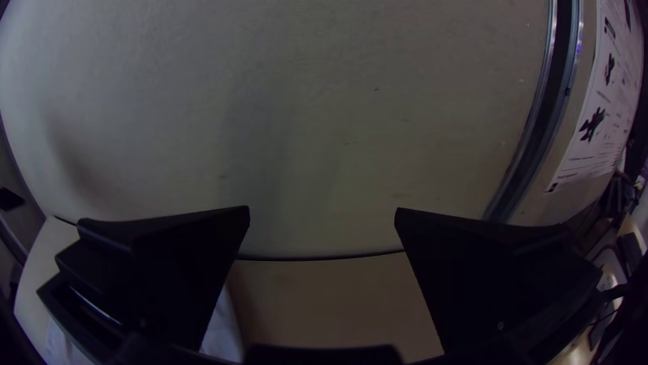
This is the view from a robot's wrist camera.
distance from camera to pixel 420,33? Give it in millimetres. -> The camera is 215 millimetres from pixel 420,33.
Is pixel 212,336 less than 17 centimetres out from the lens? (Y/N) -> N
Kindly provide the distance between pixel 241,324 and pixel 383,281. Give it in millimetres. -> That's roughly 252 millimetres.
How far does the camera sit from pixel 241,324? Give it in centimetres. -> Approximately 27.9 centimetres.
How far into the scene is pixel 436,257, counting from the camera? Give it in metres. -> Looks like 0.071 metres.
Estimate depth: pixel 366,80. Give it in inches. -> 9.6 inches from the camera.
